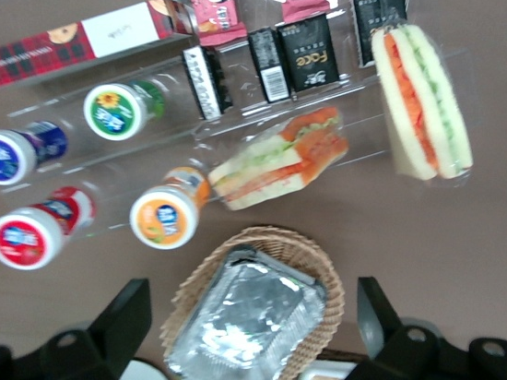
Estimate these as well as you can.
Input: To get the paler wedge more centred, should the arm rotate the camera a bit left?
Output: no
Input: If the plaid biscuit box near (35, 53) were nudged away from the picture's centre line, which way would it travel, right or left?
Output: left
Input: Taking horizontal pixel position as a number rising toward the right, does the paler wedge score higher than the orange-capped cup?
Output: yes
Input: If a printed copy of the photo were rotated by 180 degrees once, where would the orange-capped cup be, left or right?
Output: right
